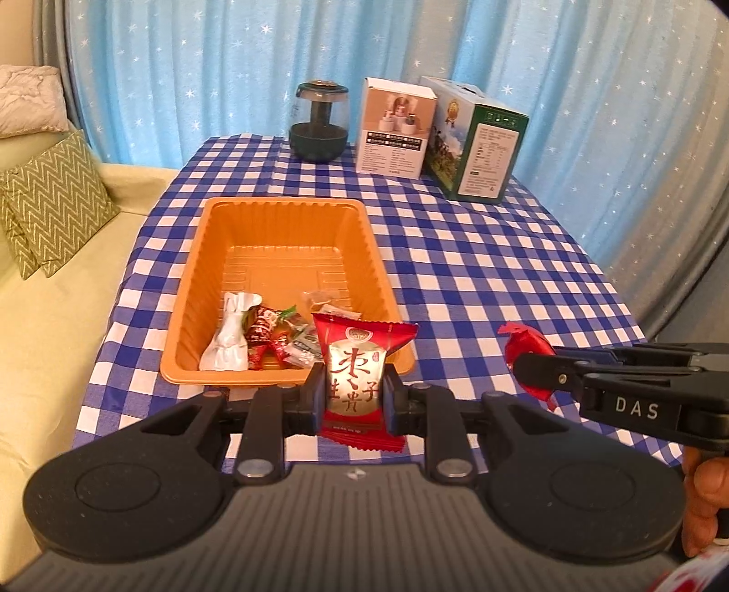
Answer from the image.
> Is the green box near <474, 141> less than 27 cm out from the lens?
no
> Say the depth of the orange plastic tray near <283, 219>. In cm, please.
45 cm
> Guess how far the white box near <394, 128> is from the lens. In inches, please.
24 in
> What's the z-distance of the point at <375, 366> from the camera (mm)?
141 mm
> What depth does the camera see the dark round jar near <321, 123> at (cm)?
64 cm
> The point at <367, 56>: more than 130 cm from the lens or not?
no
